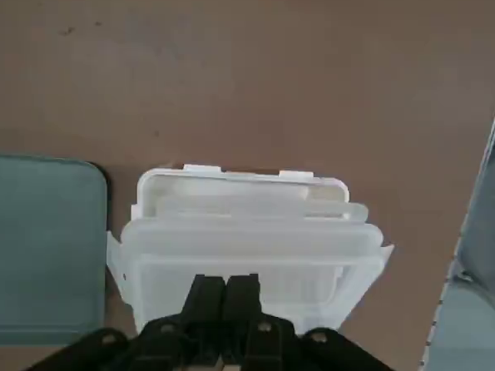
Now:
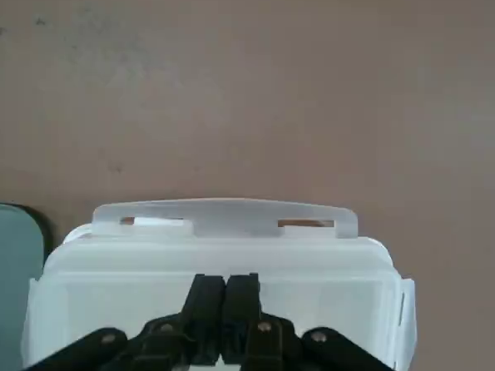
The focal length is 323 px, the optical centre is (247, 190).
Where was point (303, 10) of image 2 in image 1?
[293, 14]
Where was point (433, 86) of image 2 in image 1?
[388, 72]
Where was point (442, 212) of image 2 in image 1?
[393, 166]
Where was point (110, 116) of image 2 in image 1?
[151, 95]
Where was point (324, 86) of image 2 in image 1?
[307, 72]
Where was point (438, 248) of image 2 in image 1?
[390, 193]
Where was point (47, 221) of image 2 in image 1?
[106, 173]
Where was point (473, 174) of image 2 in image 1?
[417, 138]
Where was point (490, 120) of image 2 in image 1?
[430, 97]
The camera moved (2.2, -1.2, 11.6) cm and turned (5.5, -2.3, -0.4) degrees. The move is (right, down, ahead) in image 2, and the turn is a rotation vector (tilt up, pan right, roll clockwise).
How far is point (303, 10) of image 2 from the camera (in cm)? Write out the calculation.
In image 1: (293, 14)
Lens distortion: small
Corrected for the turn = (293, 14) rotated by (-5.5, 2.3, 0.4) degrees = (305, 52)
Disparity in y = 52 - 10 = 42 px
Pixels from centre = 52 - 190 = -138 px
Depth = (focal length * move down - pixels from centre * move ahead) / disparity = (323 * (-1.2) - (-138) * 11.6) / 42 = (-387.6 - (-1600.8)) / 42 = 1213.2 / 42 = 28.9 cm
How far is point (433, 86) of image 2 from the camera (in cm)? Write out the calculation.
In image 1: (388, 72)
Lens distortion: small
Corrected for the turn = (388, 72) rotated by (-5.5, 2.3, 0.4) degrees = (400, 105)
Disparity in x = 400 - 433 = -33 px
Pixels from centre = 400 - 247 = 153 px
Depth = (focal length * move right - pixels from centre * move ahead) / disparity = (323 * 2.2 - 153 * 11.6) / (-33) = (710.6 - 1774.8) / (-33) = -1064.2 / (-33) = 32.2 cm
